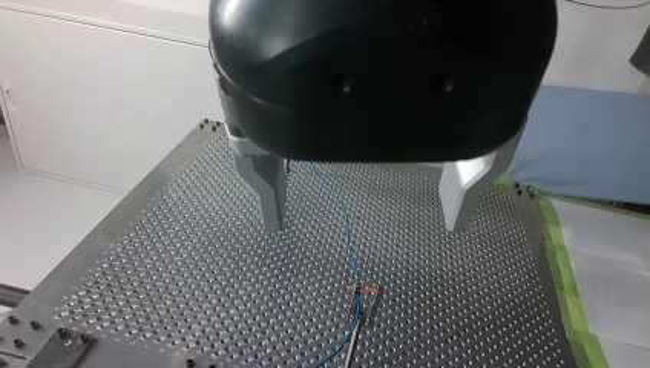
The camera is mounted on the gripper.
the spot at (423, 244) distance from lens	87.0 centimetres
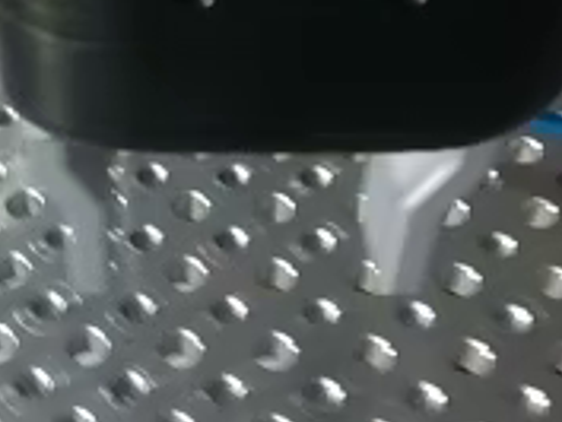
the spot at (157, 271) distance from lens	21.7 centimetres
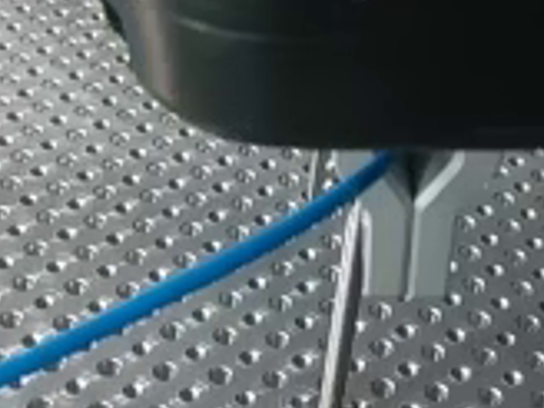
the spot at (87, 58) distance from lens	52.7 centimetres
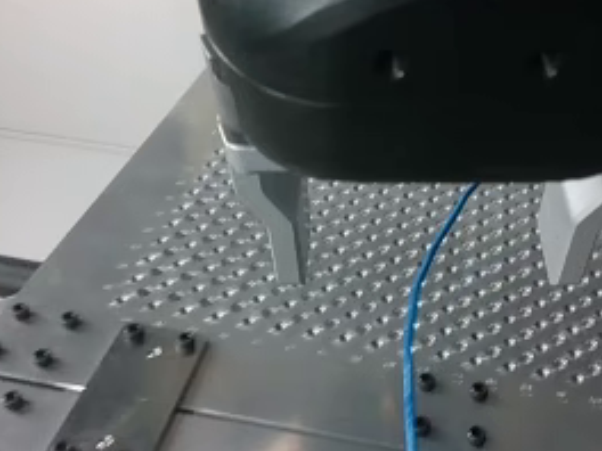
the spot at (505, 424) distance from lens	36.7 centimetres
